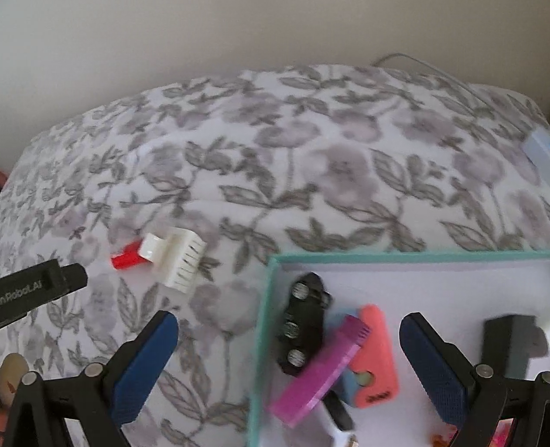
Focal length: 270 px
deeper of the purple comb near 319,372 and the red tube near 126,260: the red tube
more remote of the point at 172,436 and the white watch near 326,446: the point at 172,436
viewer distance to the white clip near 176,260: 0.208 metres
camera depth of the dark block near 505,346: 0.115 metres
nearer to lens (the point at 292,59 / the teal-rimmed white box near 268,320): the teal-rimmed white box near 268,320
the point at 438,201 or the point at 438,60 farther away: the point at 438,60
